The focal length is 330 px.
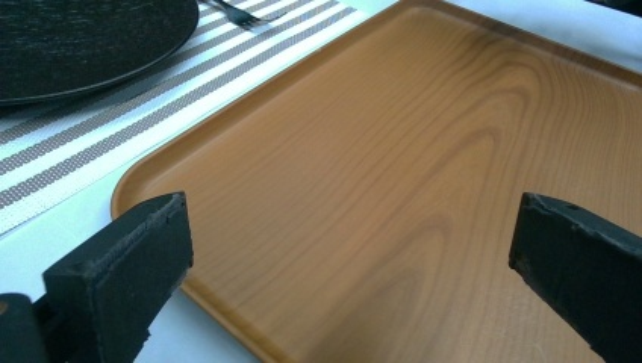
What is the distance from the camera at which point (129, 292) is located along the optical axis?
6.2 cm

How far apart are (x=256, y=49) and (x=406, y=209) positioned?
19.1 cm

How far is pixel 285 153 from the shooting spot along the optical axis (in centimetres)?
20.3

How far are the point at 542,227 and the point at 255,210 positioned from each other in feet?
0.431

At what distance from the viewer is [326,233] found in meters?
0.171

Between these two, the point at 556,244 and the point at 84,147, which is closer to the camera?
the point at 556,244

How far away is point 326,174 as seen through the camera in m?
0.196

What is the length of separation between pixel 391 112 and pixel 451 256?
0.115 meters

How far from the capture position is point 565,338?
0.490 feet

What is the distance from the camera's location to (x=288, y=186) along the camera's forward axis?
0.187m

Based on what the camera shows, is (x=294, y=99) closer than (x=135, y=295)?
No

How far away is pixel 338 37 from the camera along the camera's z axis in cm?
28.3

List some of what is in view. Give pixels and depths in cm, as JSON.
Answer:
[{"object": "plate", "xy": [76, 38], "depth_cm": 24.7}, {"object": "tray", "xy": [394, 152], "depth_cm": 21.4}]

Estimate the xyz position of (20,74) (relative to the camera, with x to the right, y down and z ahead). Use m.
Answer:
(-0.196, -0.070, 0.212)

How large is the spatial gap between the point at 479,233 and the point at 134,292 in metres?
0.170

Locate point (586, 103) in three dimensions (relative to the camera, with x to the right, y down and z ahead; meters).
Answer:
(0.225, -0.066, 0.276)

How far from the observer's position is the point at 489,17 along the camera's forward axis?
1.219ft

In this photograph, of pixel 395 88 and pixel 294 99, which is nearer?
pixel 294 99
